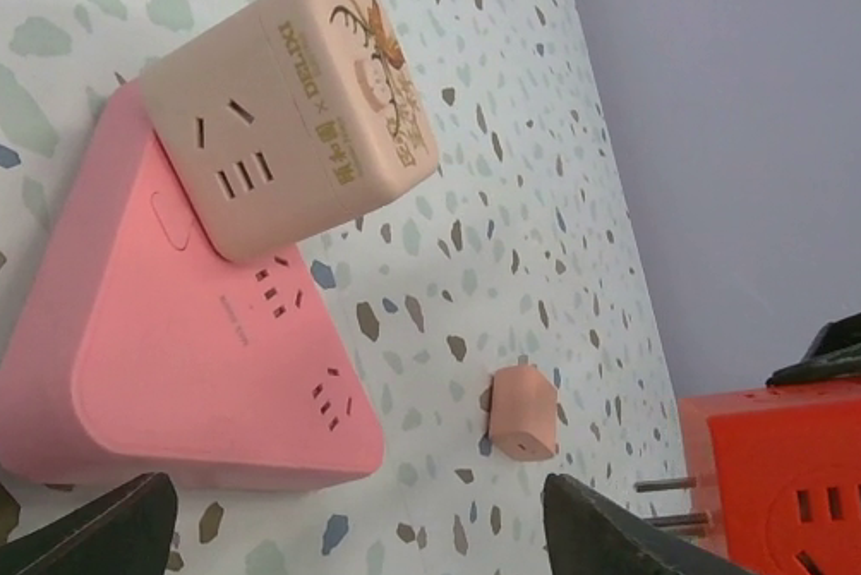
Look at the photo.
Does the end effector need a leftward or rightward shift to align with the red cube at x=820, y=491?
Options: left | right
right

how much left or right till im lined up with the plug at x=525, y=411
Options: right: 8.2 centimetres | left: 8.2 centimetres
right: 8.2 centimetres

how much left or right till im lined up with the triangle at x=203, y=363
Options: left: 4.1 centimetres | right: 4.1 centimetres
left: 4.1 centimetres

How far forward, along the gripper's axis, is the triangle at x=203, y=363 from the tips of the jaws?
Options: 10.4 centimetres | 6.3 centimetres | 17.0 centimetres | 3.9 centimetres
3.9 centimetres

